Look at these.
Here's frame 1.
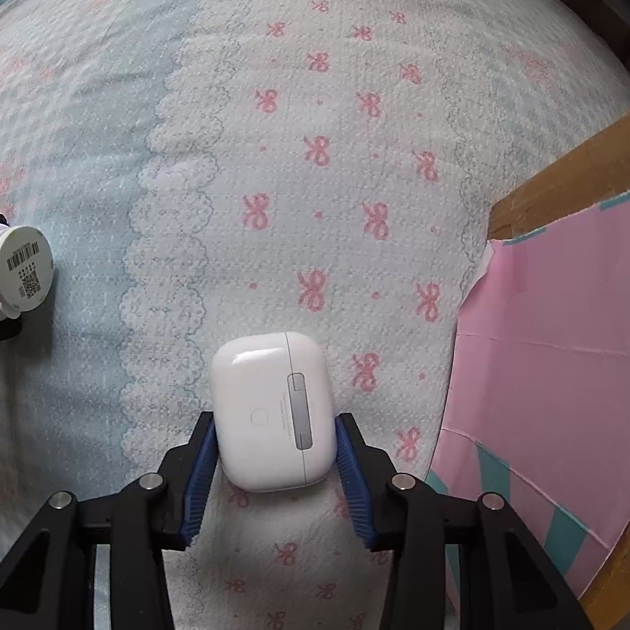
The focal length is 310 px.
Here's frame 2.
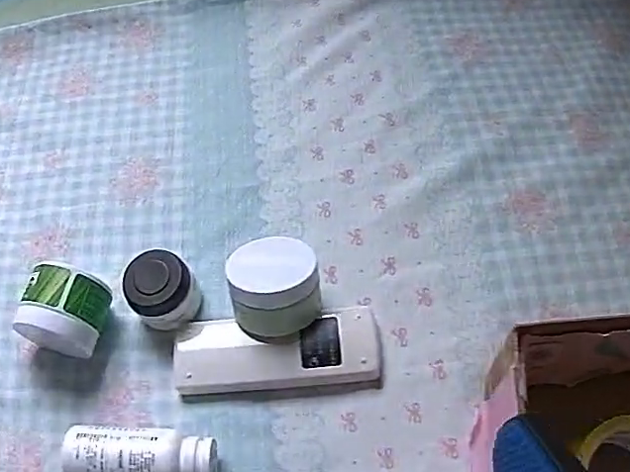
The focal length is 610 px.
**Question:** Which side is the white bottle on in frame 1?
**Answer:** left

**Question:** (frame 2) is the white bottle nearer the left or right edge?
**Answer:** left

